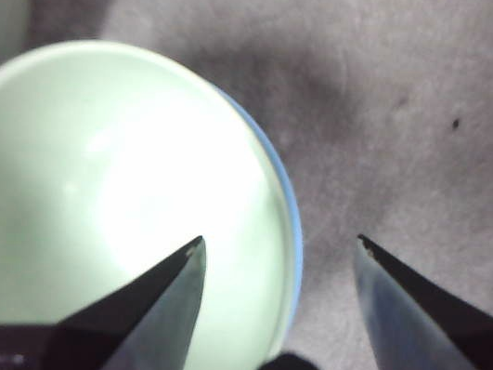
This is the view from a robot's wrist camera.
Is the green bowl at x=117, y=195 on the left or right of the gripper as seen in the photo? left
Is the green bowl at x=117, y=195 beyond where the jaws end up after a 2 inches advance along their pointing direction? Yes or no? yes
